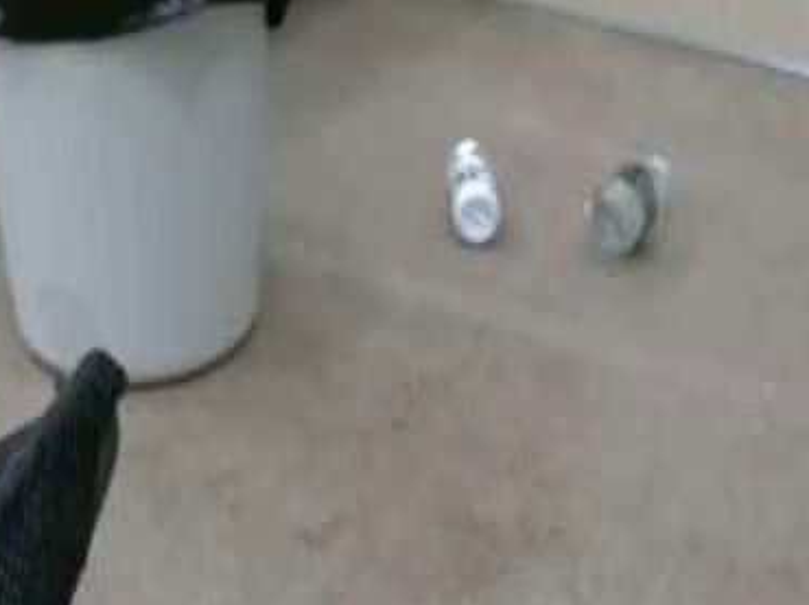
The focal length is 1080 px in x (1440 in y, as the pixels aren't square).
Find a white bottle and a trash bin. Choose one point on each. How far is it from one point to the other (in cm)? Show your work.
White bottle: pixel (477, 208), depth ~ 107.7 cm
Trash bin: pixel (121, 1), depth ~ 71.4 cm
Offset in the image plane ~ 23.5 cm
Depth offset = 107.7 - 71.4 = 36.3 cm
Total distance = sqrt(offset in the image plane**2 + depth offset**2) = sqrt(23.5**2 + 36.3**2) = 43.2 cm
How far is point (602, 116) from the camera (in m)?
1.422
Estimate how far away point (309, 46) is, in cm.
154.4
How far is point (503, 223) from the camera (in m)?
1.140
